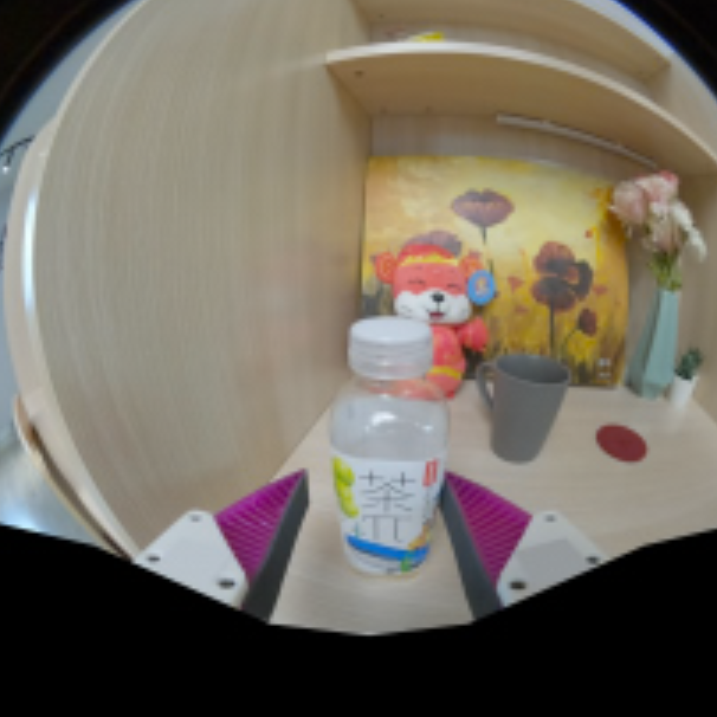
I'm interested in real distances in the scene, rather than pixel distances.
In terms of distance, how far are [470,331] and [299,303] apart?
0.246 m

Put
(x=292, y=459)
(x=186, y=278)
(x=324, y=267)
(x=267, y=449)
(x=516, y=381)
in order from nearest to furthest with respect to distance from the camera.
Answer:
(x=186, y=278), (x=516, y=381), (x=267, y=449), (x=292, y=459), (x=324, y=267)

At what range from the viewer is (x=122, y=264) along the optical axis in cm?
12.2

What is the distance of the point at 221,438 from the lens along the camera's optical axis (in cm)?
22.4

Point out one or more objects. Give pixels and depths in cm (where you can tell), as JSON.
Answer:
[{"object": "clear plastic water bottle", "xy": [392, 459]}, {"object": "shelf", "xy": [488, 65]}, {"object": "grey cup", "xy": [527, 406], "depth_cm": 26.5}, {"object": "wooden side panel", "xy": [186, 243], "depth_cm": 16.7}, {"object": "light wooden desk", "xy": [576, 498], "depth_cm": 23.1}, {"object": "small red disc", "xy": [622, 441], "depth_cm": 29.1}]

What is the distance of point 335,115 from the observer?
1.107 ft

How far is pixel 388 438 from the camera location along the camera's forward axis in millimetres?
140

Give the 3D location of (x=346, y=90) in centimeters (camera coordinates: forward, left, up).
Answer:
(35.2, 2.5, 42.6)

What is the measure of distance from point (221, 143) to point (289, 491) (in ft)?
0.761

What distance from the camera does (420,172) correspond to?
475mm

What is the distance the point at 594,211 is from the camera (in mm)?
387

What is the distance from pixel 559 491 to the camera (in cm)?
24.7

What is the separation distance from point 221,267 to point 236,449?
147 millimetres

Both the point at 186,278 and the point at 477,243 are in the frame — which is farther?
the point at 477,243

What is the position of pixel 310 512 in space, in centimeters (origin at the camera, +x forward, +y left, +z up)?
(25.7, 4.5, -14.1)

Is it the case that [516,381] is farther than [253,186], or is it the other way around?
[516,381]

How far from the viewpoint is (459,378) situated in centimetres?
43.3

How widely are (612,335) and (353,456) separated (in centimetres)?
53.3
